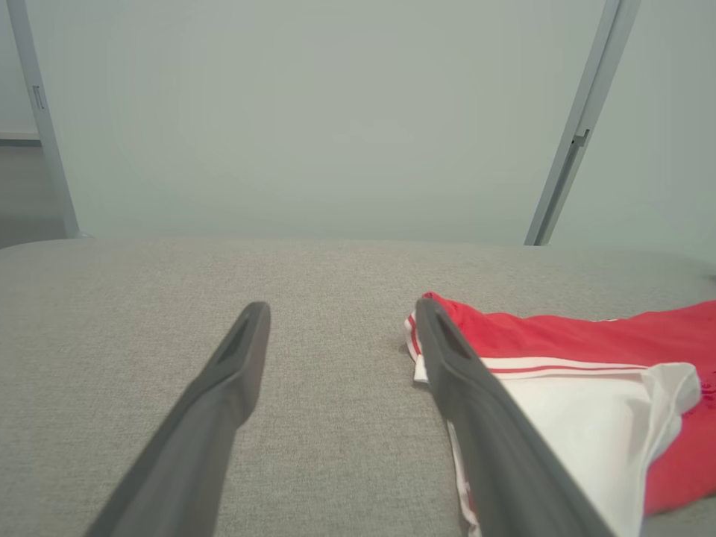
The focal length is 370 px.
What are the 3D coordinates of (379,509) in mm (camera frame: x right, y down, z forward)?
(10, 120, 174)

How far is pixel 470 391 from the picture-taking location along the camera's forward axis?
7.3 cm

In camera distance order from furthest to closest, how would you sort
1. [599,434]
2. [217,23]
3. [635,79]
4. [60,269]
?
1. [635,79]
2. [217,23]
3. [60,269]
4. [599,434]

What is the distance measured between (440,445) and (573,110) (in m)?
0.77

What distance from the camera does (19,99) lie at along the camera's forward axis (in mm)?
2058

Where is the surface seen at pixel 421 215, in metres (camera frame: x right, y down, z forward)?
(0.133, -0.111, 0.789)

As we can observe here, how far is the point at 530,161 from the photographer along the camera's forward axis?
772 millimetres

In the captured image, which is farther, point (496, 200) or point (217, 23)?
point (496, 200)

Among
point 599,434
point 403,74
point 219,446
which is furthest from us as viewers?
point 403,74

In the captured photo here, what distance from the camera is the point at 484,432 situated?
66 millimetres

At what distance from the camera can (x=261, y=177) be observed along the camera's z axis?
0.70 metres

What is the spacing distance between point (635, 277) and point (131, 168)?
80.1 cm

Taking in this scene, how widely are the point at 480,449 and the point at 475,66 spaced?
2.441 ft

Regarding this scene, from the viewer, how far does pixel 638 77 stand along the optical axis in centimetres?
72.3

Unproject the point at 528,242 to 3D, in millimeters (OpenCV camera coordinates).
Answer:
(400, -60, 868)

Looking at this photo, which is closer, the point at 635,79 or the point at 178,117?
the point at 178,117

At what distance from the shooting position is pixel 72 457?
0.577ft

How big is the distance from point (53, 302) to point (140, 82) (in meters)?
0.46

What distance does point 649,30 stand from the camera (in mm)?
683

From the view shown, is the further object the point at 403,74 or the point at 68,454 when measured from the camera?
the point at 403,74

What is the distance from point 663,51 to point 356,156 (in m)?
0.63

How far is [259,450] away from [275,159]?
0.59m

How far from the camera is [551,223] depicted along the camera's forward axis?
2.806 ft
